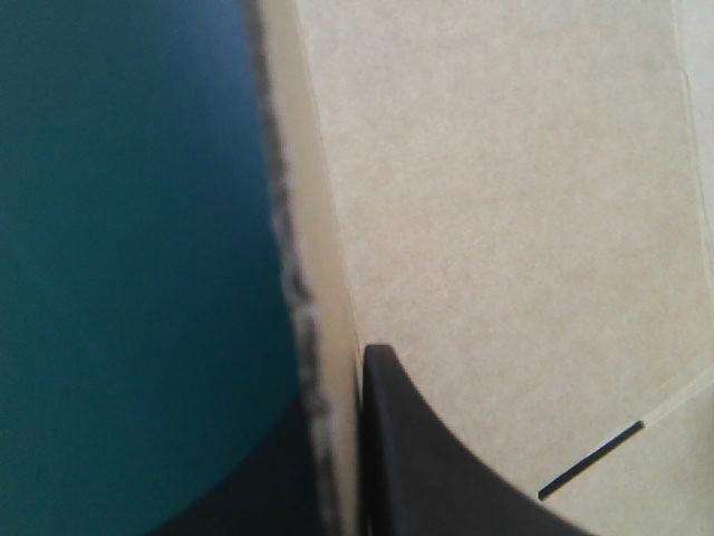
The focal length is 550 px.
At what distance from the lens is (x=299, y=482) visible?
69 mm

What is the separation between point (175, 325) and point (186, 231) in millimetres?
44

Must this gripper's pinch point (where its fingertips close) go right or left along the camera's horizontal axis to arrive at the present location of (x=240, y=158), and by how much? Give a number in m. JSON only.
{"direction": "left", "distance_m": 0.053}

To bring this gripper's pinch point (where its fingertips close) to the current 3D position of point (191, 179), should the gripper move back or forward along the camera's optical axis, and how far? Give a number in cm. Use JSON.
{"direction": "forward", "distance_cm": 13.6}

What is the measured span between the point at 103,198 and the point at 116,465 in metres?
0.126

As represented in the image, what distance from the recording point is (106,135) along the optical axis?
0.836 ft

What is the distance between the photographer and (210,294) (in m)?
0.258

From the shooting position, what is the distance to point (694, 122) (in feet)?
0.806

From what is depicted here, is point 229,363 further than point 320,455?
Yes

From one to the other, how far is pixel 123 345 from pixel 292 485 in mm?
217

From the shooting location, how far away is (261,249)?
0.841ft

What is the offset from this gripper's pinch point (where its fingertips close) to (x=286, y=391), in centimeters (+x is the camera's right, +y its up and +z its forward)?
(-3.3, -3.9, 13.8)

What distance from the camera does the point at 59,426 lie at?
0.866 ft

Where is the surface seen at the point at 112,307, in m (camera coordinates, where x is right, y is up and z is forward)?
(-0.112, -0.031, 0.260)

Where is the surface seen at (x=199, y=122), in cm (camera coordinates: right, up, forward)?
(-7.1, 5.4, 25.5)

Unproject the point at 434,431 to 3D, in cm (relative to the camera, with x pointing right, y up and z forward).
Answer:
(1.2, -2.9, 8.3)

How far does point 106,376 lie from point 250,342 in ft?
0.230

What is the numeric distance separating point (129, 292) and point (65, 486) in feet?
0.324

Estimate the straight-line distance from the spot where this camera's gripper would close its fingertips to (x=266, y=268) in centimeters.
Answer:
14.4

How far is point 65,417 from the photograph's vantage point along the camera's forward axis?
0.264m

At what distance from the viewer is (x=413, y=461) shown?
7.4 cm

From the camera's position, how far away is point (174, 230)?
0.843 ft

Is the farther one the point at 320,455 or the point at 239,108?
the point at 239,108

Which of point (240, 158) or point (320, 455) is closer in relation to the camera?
point (320, 455)
